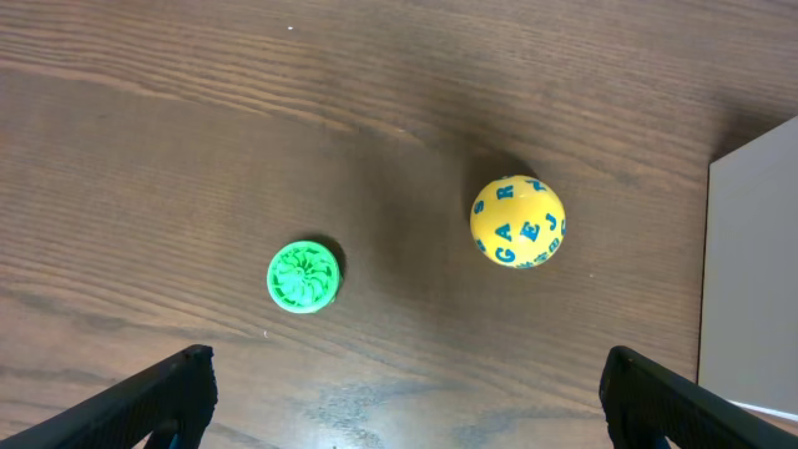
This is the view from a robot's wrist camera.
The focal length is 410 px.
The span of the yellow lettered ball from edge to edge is 6.2 cm.
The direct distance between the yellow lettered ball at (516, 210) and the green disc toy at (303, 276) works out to 15.4 cm.
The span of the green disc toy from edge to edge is 5.2 cm.
